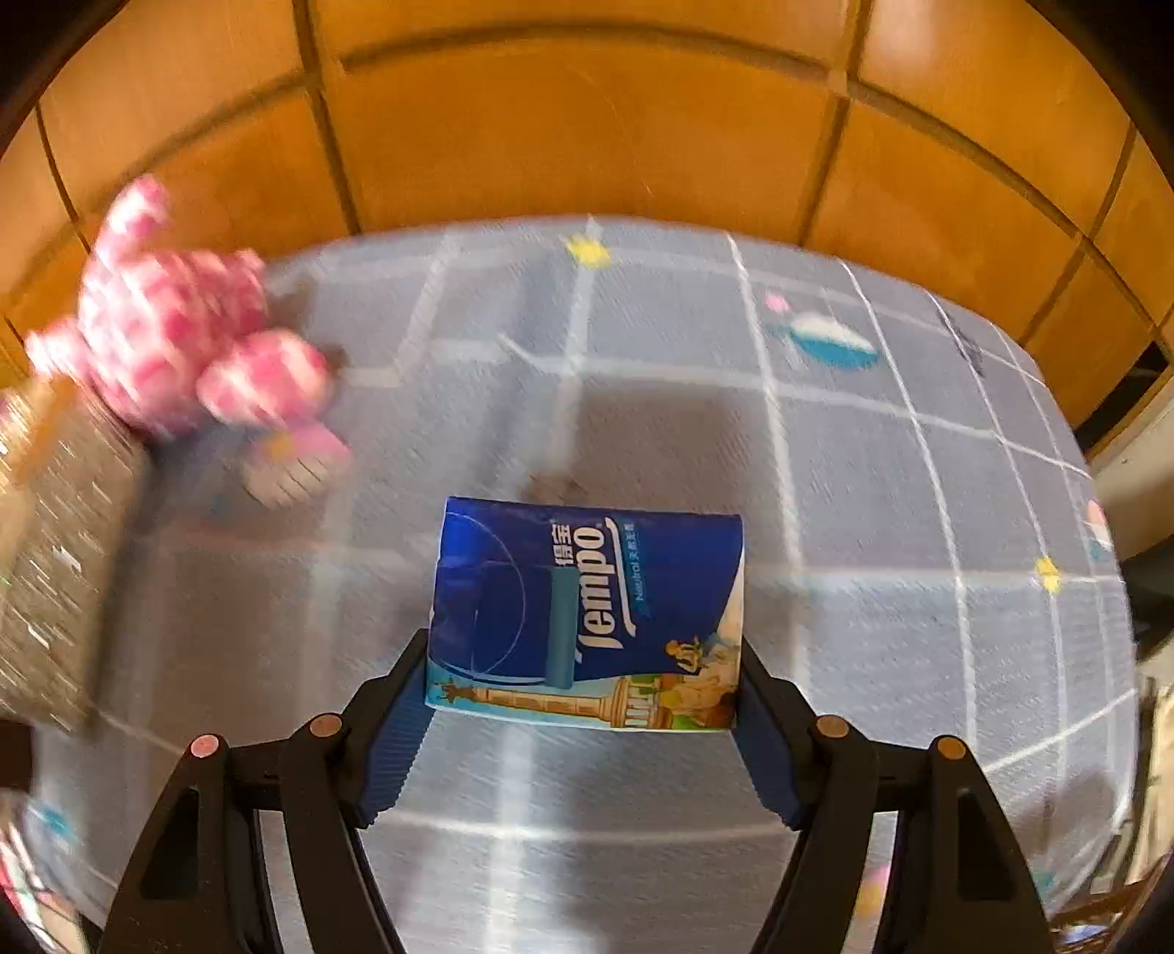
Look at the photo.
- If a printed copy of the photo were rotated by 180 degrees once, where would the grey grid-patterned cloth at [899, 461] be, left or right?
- left
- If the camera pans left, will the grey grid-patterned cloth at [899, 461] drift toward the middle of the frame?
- no
